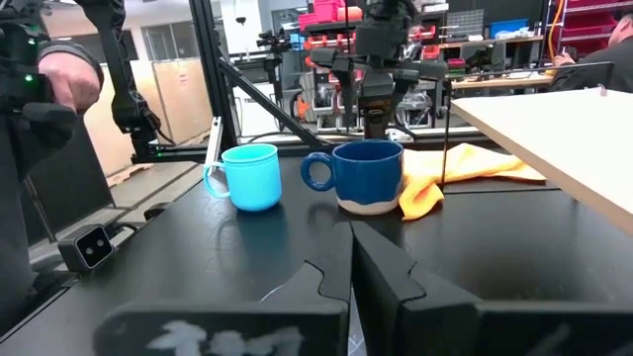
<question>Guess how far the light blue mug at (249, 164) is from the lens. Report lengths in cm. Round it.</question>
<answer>47 centimetres</answer>
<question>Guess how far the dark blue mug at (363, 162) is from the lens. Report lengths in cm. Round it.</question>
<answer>44 centimetres</answer>
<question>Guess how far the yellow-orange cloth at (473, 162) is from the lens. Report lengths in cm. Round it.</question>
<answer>57 centimetres</answer>
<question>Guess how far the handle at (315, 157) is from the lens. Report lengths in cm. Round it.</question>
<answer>52 centimetres</answer>
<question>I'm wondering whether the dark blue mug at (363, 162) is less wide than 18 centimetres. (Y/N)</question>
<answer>Y</answer>
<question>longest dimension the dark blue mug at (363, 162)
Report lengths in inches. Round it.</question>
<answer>6 inches</answer>
